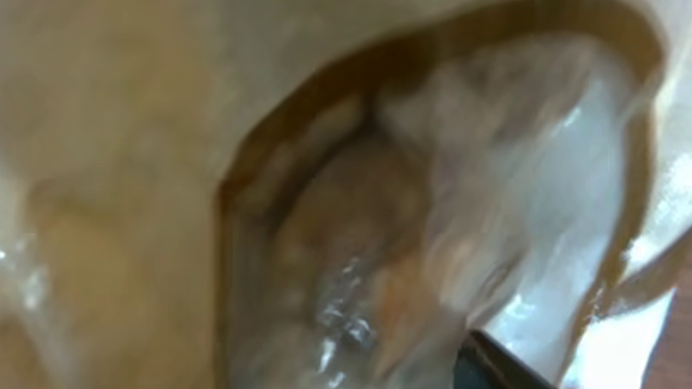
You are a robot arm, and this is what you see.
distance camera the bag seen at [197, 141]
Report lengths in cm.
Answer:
9.7cm
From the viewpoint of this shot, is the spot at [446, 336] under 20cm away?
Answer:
yes
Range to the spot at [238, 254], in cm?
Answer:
10.3cm
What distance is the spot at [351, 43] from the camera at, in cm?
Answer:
9.2cm
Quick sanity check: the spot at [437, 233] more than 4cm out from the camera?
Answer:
yes
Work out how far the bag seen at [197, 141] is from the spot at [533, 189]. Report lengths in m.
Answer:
0.060m
